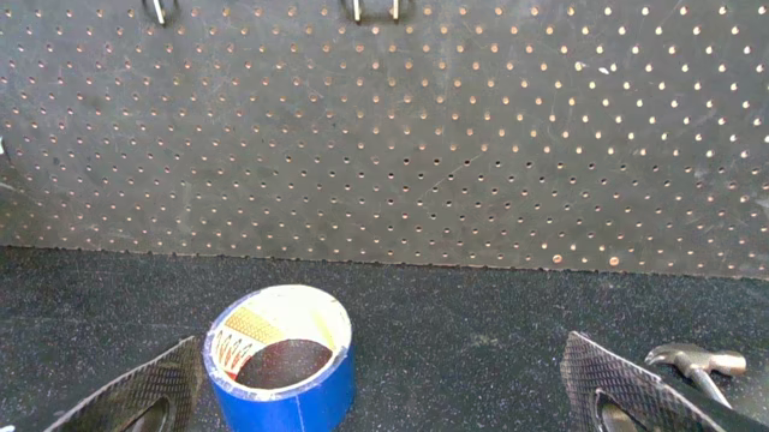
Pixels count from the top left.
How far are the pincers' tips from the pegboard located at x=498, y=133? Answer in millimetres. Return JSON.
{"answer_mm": 254}
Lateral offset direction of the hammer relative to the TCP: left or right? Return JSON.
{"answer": "right"}
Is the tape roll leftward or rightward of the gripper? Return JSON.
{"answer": "left"}
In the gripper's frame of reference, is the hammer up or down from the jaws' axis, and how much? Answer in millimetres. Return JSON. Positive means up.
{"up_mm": -135}
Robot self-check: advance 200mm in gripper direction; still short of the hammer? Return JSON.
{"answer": false}
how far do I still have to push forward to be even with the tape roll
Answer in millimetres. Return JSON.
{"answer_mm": 146}
